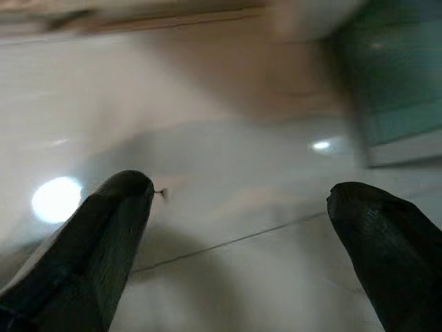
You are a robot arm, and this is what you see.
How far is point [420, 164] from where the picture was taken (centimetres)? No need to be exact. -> The camera is 89 cm from point [420, 164].
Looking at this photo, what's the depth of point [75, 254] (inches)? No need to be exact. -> Point [75, 254] sits about 2 in away.
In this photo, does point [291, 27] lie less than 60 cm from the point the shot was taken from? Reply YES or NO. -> NO.
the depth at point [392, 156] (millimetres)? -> Point [392, 156] sits about 872 mm away.
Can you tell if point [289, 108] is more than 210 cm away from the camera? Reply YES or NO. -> NO.
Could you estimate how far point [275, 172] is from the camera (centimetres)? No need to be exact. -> Close to 82 cm.
